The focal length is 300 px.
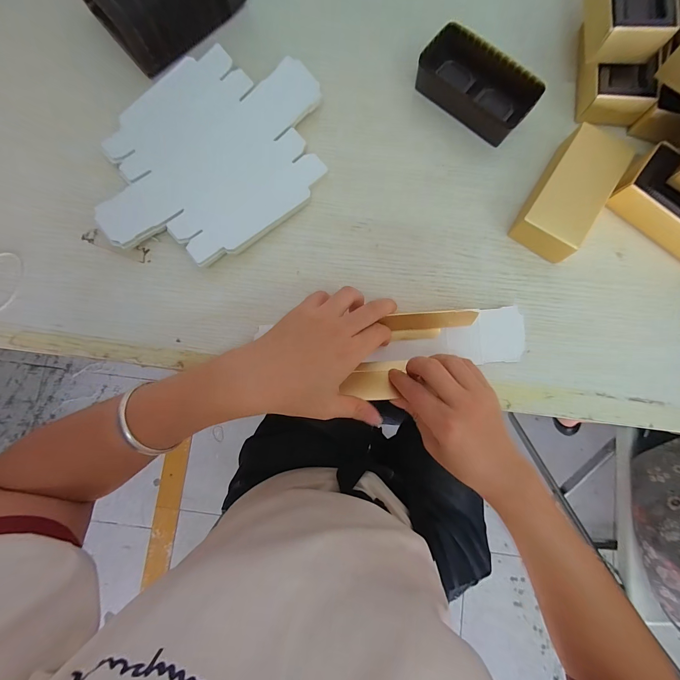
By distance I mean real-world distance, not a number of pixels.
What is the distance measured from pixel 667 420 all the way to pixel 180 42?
0.59 metres

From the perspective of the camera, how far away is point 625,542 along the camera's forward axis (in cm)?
56.2

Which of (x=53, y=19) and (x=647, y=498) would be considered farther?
(x=647, y=498)

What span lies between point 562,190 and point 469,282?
0.11 m

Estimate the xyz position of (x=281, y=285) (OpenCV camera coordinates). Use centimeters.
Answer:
(-5.7, -5.4, 29.9)

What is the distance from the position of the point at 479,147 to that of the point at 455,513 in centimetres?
47.6

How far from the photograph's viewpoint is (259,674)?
6.13 inches

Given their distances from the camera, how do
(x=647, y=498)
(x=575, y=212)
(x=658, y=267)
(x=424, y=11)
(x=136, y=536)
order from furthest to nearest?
1. (x=136, y=536)
2. (x=647, y=498)
3. (x=424, y=11)
4. (x=658, y=267)
5. (x=575, y=212)

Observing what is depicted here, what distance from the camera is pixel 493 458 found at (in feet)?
0.78

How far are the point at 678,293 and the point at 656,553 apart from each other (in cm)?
47.0

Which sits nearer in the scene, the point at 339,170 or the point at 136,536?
the point at 339,170

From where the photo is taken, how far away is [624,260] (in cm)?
29.8

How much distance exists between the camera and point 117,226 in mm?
287

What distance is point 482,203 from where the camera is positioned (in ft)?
0.99

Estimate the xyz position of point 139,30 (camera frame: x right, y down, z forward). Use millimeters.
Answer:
(-188, -290, 286)

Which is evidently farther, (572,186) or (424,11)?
(424,11)

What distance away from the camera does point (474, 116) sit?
301 mm

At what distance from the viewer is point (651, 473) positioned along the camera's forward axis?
1.699ft

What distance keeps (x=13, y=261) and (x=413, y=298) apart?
395 mm

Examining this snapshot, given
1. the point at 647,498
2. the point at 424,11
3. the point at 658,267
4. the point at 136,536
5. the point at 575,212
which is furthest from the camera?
the point at 136,536

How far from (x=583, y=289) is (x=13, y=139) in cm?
59.6

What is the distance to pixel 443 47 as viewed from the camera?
0.999ft

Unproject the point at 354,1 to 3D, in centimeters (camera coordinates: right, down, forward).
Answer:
(1.6, -37.0, 33.2)
